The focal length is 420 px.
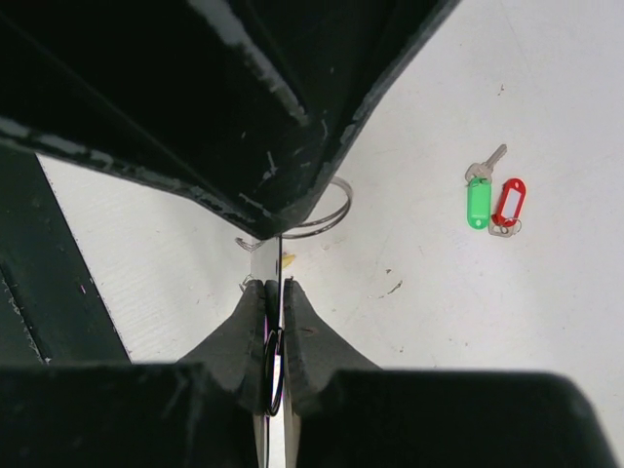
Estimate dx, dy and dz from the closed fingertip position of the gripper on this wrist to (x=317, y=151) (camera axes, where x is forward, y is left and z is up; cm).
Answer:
(-6.9, -1.4, 3.5)

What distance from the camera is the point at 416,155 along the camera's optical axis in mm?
395

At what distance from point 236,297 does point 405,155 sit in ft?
0.654

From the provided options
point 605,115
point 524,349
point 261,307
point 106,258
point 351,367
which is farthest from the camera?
point 605,115

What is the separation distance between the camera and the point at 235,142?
6.9 centimetres

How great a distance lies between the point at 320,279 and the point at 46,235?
9.13 inches

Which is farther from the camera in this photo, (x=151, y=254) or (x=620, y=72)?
(x=620, y=72)

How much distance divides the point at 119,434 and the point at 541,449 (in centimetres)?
3.0

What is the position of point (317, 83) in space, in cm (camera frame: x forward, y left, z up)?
(6.5, -0.1, 2.3)

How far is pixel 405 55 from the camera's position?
62 millimetres

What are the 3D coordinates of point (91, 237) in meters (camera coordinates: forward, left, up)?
(0.334, 0.183, -0.003)

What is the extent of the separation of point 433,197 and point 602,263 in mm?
184

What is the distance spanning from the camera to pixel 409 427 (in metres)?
0.031

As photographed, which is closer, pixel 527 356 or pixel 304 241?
pixel 304 241

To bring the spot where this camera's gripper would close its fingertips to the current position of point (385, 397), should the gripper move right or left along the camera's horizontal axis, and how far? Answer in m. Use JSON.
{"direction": "right", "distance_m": 0.019}

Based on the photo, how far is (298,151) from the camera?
0.254 feet

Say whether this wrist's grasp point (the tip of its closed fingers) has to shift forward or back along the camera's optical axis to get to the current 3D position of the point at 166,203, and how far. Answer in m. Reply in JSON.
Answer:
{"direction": "forward", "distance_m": 0.199}

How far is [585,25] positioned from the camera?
43.8cm

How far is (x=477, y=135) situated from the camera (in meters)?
0.409

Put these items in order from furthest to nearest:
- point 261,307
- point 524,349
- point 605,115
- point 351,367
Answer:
point 605,115, point 524,349, point 261,307, point 351,367

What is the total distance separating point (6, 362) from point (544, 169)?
1.664ft

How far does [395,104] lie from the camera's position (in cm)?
39.3

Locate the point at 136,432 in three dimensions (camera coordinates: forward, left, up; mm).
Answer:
(29, 13, -14)

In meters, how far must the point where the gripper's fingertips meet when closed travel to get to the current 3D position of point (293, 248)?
0.220

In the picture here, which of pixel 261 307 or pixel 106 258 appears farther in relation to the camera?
pixel 106 258

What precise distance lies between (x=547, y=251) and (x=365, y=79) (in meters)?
0.413

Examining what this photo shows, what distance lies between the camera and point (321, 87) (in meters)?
0.066
